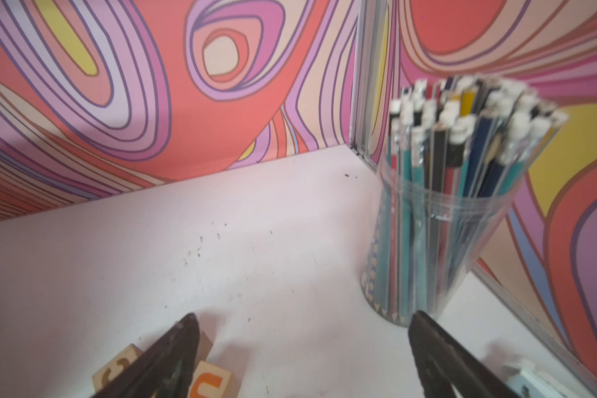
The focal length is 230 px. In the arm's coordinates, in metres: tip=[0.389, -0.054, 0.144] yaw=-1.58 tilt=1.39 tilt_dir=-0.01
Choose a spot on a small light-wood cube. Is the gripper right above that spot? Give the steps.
Small light-wood cube: pixel (215, 383)
Going straight down, the gripper lands: below the picture
Offset right in the picture ~ -0.076 m
Offset up in the picture ~ 0.011 m
Picture right, in the arm's axes = (cos(yaw), sin(yaw)) = (cos(-1.58), sin(-1.58)) = (-0.009, -1.000)
Picture up, in the arm's axes = (-sin(yaw), cos(yaw)) = (1.000, -0.009)
Move = offset right * picture right + offset up * picture up = -0.076 * (-0.009, -1.000) + 0.011 * (1.000, -0.009) = (0.012, 0.076) m
Goal = tip + move = (0.389, -0.054) + (0.012, 0.076) = (0.401, 0.022) m
Distance to move = sqrt(0.012**2 + 0.076**2) = 0.077 m
Lined up (within 0.02 m)? 0.077 >= 0.02, so no
